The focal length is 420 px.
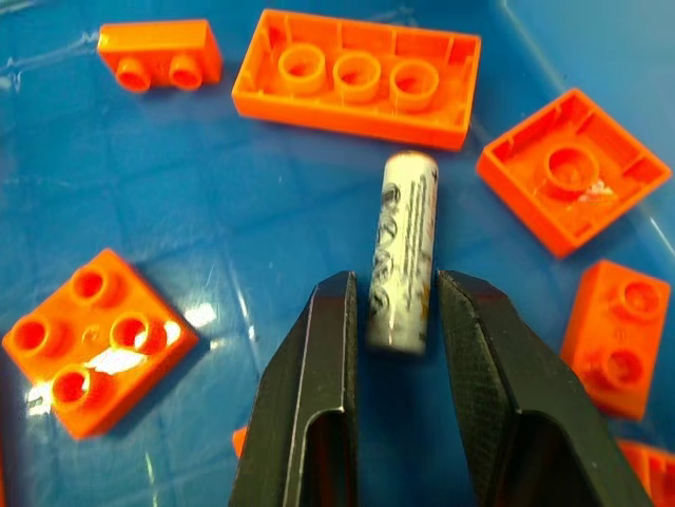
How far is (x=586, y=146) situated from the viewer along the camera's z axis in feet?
0.359

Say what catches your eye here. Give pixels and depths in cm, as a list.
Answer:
- battery (403, 248): 10.0 cm

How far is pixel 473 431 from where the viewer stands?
73 mm

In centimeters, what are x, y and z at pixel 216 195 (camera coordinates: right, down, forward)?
(-3.3, -1.6, 11.8)

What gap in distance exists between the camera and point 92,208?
11.8 cm

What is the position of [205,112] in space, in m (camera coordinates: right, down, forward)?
(-0.039, -0.043, 0.128)

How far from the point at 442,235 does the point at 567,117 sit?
47 millimetres

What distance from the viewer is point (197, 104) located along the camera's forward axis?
129 mm

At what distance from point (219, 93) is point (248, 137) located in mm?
19

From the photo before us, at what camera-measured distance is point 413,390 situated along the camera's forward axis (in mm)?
98

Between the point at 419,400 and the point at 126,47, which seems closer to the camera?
the point at 419,400

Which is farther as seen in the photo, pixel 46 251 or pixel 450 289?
pixel 46 251

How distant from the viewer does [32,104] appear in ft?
0.432

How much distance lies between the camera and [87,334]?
98mm

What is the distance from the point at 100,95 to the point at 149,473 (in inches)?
4.42

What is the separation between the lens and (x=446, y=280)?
0.093 meters

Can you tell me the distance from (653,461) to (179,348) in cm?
10.5
